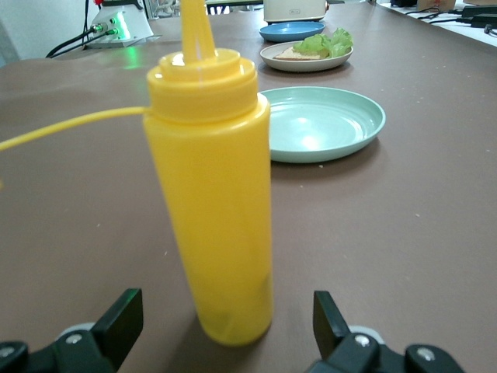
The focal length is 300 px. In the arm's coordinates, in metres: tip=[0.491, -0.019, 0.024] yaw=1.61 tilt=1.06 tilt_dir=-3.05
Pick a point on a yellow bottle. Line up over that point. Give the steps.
Yellow bottle: pixel (206, 122)
Spot straight below the gripper: (230, 297)
Offset right in the image ≈ 0.006 m (measured parallel to the ground, though from here the point appears left of the landing spot)
Offset up in the image ≈ -0.006 m (measured parallel to the ground, though from here the point appears above the landing spot)
Image right, in the arm's axes = (cos(yaw), sin(yaw)) = (cos(1.61), sin(1.61)) = (-0.039, 0.999)
Image up, in the arm's axes = (-sin(yaw), cos(yaw)) = (-0.999, -0.039)
Move = offset right × image right + offset up × image up = 0.006 × (-0.039, 0.999) + (-0.006) × (-0.999, -0.039) = (0.006, 0.006) m
Goal = tip + move = (0.491, -0.019) + (0.006, 0.006) = (0.497, -0.013) m
Distance to move = √(0.006² + 0.006²) = 0.008 m
Lined up already (within 0.02 m)? 0.008 < 0.02, so yes
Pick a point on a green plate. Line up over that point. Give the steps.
Green plate: pixel (320, 124)
Spot straight below the gripper: (230, 297)
Offset right in the image ≈ 0.102 m
Offset up in the image ≈ 0.264 m
Image right, in the arm's axes = (cos(yaw), sin(yaw)) = (cos(1.61), sin(1.61)) = (-0.039, 0.999)
Image up, in the arm's axes = (-sin(yaw), cos(yaw)) = (-0.999, -0.039)
Move = offset right × image right + offset up × image up = 0.102 × (-0.039, 0.999) + 0.264 × (-0.999, -0.039) = (-0.268, 0.092) m
Goal = tip + move = (0.491, -0.019) + (-0.268, 0.092) = (0.223, 0.073) m
Distance to move = √((-0.268)² + 0.092²) = 0.283 m
Lined up already (within 0.02 m)? 0.283 ≥ 0.02, so no
